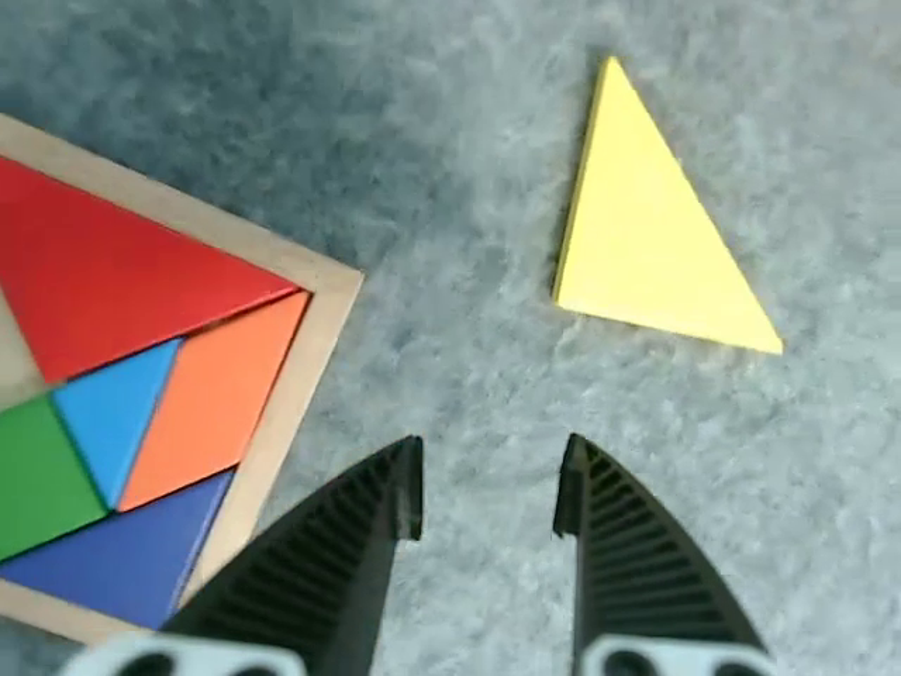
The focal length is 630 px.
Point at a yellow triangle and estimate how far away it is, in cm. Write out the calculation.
Location: (642, 247)
Endpoints: (553, 286), (698, 202)
Apparent size = √((698 - 553)² + (286 - 202)²) = 168 px
Actual size ≈ 4.8 cm
Distance = focal length × actual size / apparent size = 630 × 4.8 / 168 = 18.0 cm
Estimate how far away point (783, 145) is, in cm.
19.3
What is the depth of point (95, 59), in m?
0.168
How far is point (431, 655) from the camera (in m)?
0.192
